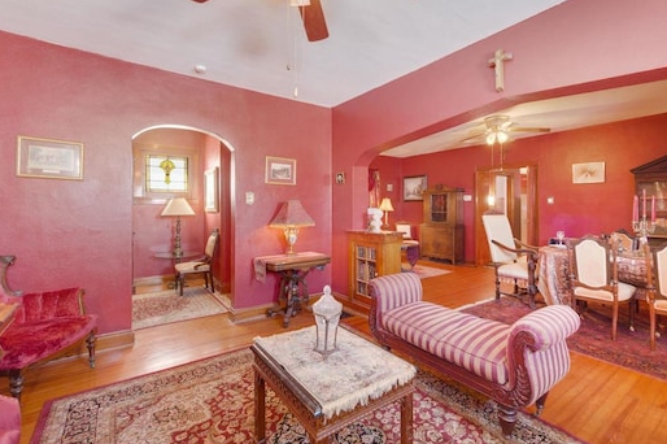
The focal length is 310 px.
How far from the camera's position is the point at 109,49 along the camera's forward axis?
9.15 ft

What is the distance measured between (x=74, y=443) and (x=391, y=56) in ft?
11.9

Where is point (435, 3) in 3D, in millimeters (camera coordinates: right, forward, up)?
(716, 2093, 1536)

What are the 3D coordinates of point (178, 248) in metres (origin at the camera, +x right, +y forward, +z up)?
(-2.54, 5.13, -0.42)

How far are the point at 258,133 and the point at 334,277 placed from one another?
7.23 feet

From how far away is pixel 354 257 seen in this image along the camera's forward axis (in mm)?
4132

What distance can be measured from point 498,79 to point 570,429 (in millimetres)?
2433

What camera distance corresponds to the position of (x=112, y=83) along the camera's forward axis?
294cm

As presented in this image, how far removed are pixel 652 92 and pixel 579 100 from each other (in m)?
0.70

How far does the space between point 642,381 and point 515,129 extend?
10.3ft

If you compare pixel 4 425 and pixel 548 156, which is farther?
pixel 548 156

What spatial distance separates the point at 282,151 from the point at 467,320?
9.37ft

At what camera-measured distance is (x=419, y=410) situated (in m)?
2.09

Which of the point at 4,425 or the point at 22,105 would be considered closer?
the point at 4,425

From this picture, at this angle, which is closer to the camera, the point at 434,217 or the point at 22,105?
the point at 22,105

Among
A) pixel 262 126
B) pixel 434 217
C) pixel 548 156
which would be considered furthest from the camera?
pixel 434 217

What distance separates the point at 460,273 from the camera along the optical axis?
6113 millimetres

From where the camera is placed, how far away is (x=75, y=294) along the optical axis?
2.72 metres

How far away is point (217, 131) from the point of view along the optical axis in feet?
11.5

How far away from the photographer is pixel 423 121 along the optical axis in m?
3.10

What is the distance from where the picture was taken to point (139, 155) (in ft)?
17.3

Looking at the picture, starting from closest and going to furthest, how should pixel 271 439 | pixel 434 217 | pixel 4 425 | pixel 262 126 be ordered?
pixel 4 425, pixel 271 439, pixel 262 126, pixel 434 217

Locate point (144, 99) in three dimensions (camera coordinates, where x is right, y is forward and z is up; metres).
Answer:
(-1.90, 3.10, 1.25)
